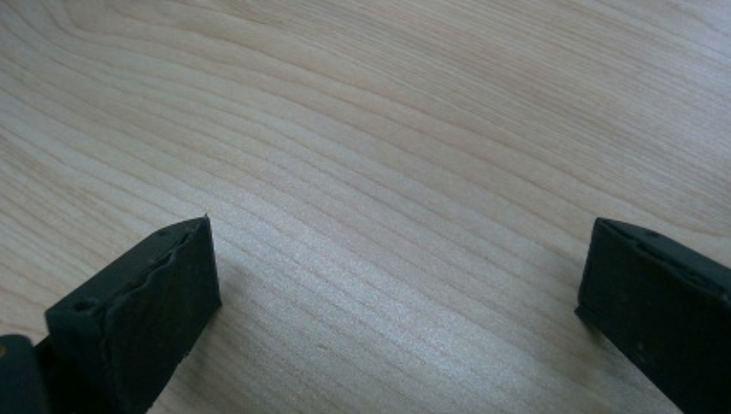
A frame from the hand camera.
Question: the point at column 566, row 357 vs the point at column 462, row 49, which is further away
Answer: The point at column 462, row 49.

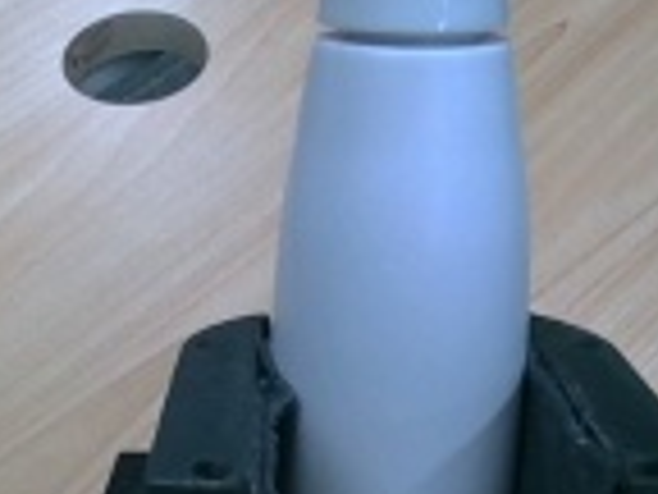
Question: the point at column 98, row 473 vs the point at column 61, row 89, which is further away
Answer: The point at column 61, row 89.

